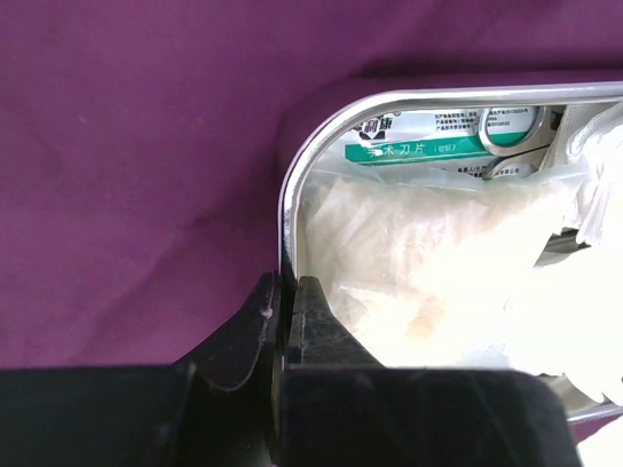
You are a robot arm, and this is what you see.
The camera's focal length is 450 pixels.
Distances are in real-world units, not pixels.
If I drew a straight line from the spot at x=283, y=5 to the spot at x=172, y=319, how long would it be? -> roughly 0.135 m
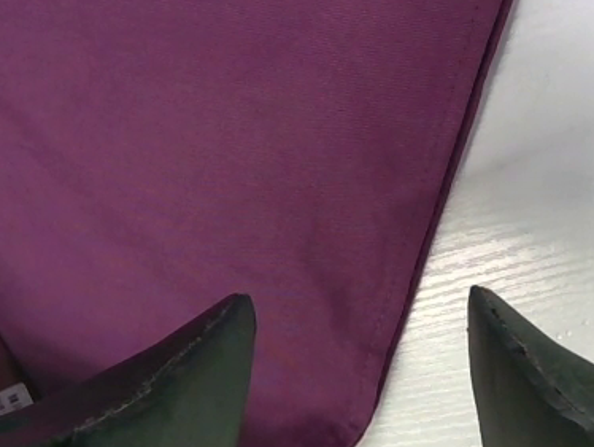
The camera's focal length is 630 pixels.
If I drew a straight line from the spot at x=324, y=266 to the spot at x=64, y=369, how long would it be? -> roughly 0.136 m
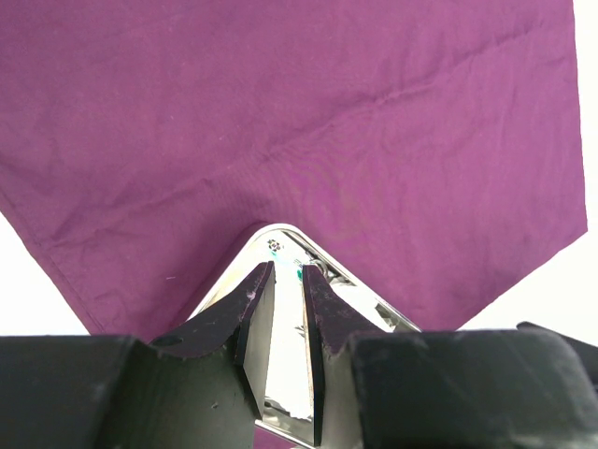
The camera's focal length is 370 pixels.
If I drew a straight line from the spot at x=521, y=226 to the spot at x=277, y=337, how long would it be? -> roughly 0.346 m
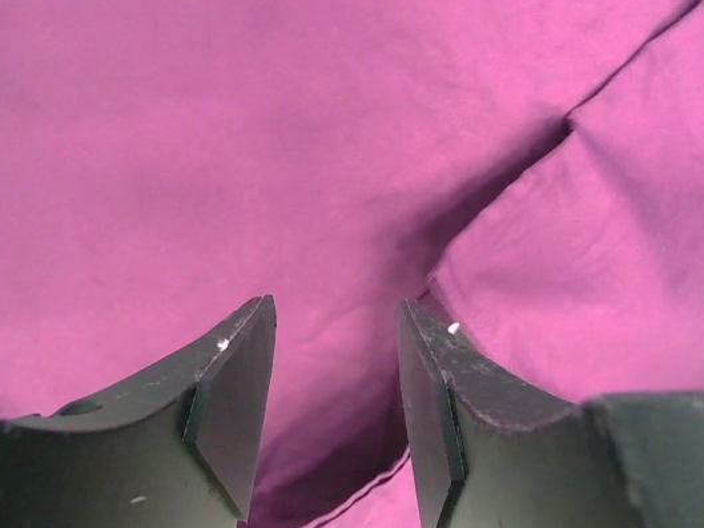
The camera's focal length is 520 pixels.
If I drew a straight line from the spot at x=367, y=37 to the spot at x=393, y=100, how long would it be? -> roughly 0.030 m
